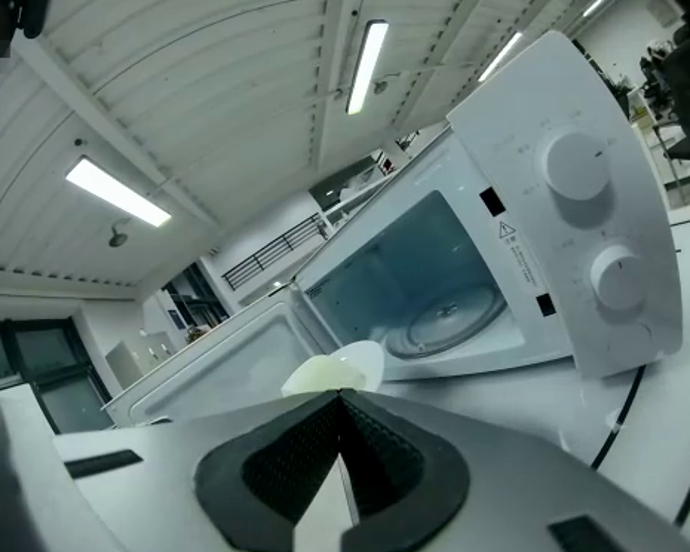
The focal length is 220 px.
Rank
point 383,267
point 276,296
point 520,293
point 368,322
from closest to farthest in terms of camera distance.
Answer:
point 520,293 → point 276,296 → point 368,322 → point 383,267

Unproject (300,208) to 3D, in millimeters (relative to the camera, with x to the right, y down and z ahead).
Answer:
(-788, -1205, 3852)

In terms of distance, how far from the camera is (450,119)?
0.128 metres

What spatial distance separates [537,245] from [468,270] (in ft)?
0.982

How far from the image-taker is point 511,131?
106mm

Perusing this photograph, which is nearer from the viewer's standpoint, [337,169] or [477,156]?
[477,156]

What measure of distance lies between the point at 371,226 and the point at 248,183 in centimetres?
334.4

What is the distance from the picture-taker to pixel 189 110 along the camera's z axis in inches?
55.70

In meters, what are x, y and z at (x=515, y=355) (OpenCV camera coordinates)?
(0.176, 0.081, 0.191)

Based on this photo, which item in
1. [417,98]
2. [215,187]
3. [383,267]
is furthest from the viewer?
[417,98]

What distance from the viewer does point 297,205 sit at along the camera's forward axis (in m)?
3.845

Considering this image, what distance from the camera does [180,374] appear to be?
0.253 m

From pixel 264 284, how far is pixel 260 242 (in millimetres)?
747

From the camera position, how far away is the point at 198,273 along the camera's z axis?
370.3 centimetres

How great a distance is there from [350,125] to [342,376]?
12.285 ft

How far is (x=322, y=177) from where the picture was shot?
11.810 feet

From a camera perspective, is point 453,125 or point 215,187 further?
point 215,187

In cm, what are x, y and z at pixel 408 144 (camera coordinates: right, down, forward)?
(119.6, -245.7, 378.2)

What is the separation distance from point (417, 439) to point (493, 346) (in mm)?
208

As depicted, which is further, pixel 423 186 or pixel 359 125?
pixel 359 125

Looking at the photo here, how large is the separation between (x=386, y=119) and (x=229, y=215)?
3.133 m

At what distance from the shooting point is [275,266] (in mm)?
3838

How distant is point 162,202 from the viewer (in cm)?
207.6
